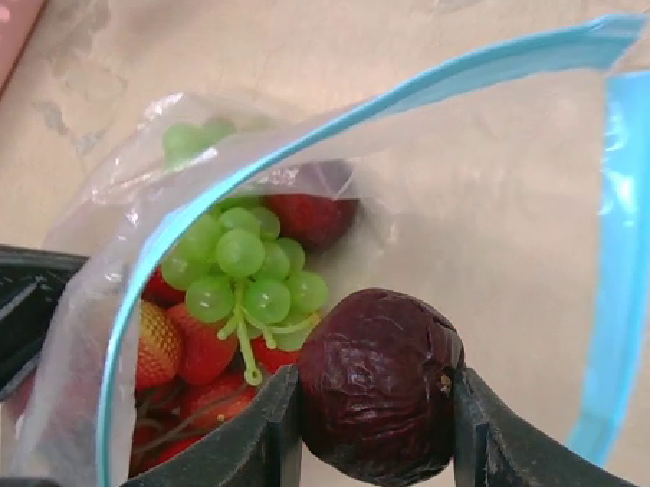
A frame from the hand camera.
In terms of distance from the camera, is the bag @ (x=492, y=219) closer or farther than the dark purple fruit @ (x=383, y=355)?
1. farther
2. closer
=> 1. farther
I need the bag @ (x=492, y=219) at the dark purple fruit @ (x=383, y=355). Do I move it left or right in the picture?
1. right
2. left
=> 2. left
Would you say the dark purple fruit @ (x=383, y=355) is narrower than 0.08 metres?
1. No
2. Yes
=> 2. Yes
